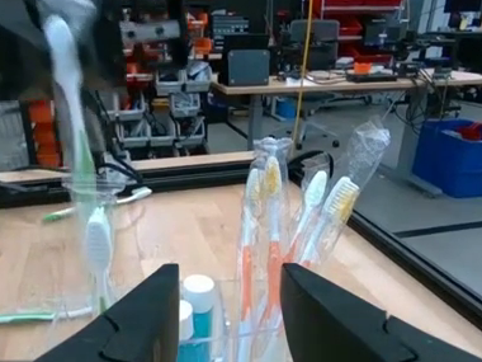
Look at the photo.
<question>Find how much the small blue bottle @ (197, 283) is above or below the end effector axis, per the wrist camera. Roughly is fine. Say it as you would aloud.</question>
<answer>Ten centimetres down</answer>
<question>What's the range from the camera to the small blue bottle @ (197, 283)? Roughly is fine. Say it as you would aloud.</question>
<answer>Thirty-one centimetres</answer>
